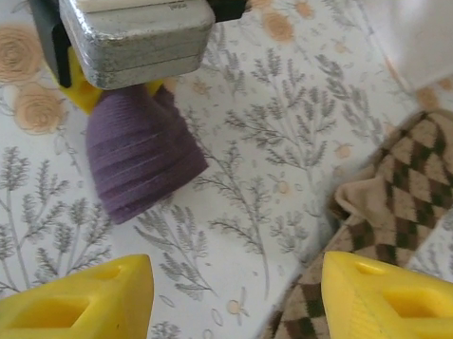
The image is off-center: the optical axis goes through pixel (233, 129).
Determine the vector, in cm, from the camera's origin to the purple knit, with components along x right, y down, z forward. -4.4, 1.2, 18.8
I'm trying to figure out where the brown-and-tan diamond-checked sock is compared to the tips of the gripper fingers. Can you give me x, y, z in cm? The axes follow the camera: x right, y down, z forward. 16.9, -0.4, 23.4
